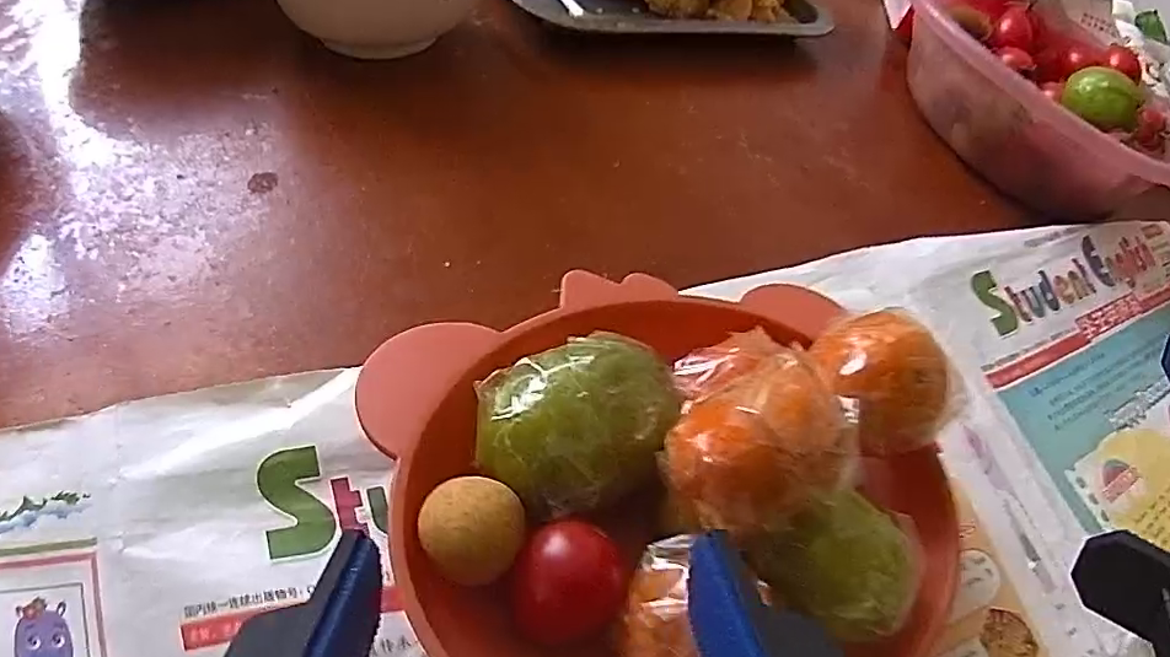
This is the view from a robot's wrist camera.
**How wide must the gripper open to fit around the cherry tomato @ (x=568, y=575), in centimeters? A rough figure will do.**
approx. 3 centimeters

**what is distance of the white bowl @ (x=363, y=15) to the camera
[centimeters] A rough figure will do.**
approx. 30 centimeters

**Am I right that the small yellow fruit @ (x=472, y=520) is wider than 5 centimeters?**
no

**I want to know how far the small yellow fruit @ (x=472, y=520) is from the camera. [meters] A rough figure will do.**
approx. 0.17 meters

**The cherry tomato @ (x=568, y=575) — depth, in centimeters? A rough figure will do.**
approx. 17 centimeters

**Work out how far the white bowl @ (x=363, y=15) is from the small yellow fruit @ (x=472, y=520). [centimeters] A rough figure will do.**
approx. 23 centimeters

